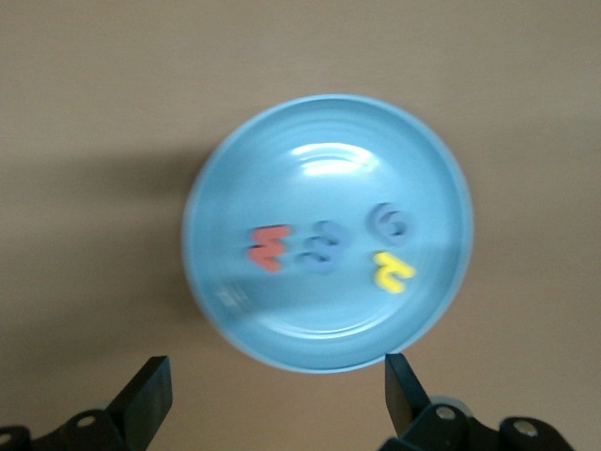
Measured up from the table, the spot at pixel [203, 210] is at 2.0 cm.
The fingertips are 11.3 cm off the table.
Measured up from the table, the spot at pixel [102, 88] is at 0.0 cm.
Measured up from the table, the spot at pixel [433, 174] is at 1.6 cm.
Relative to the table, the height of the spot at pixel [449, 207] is 1.8 cm.
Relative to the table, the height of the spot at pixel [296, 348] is 1.7 cm.
